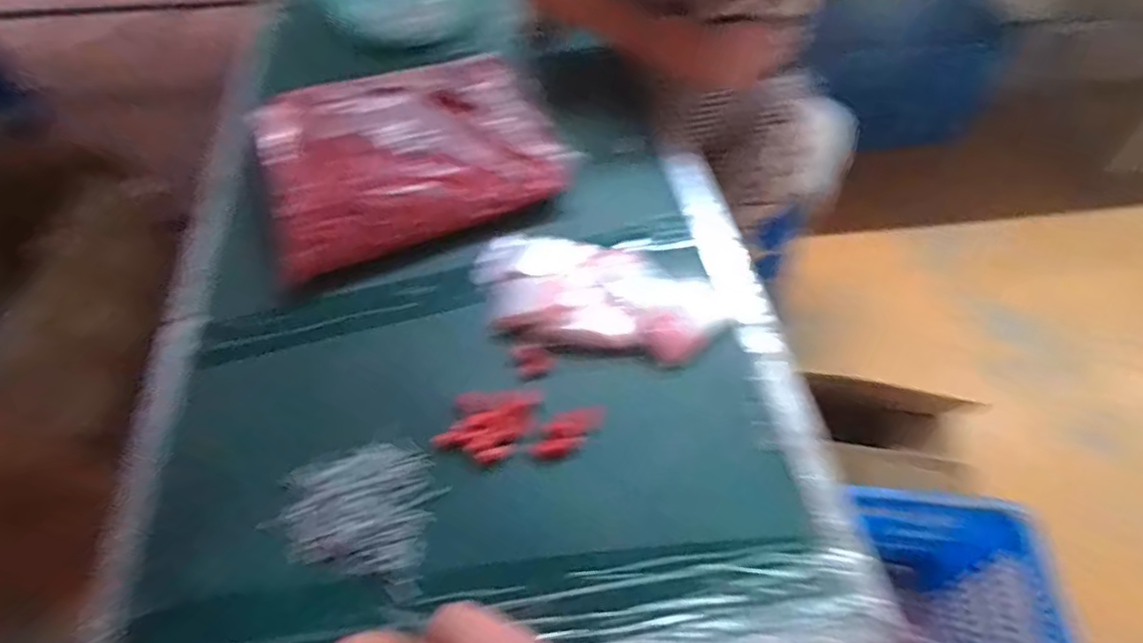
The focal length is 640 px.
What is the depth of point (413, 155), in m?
0.75
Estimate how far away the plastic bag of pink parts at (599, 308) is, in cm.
66.9
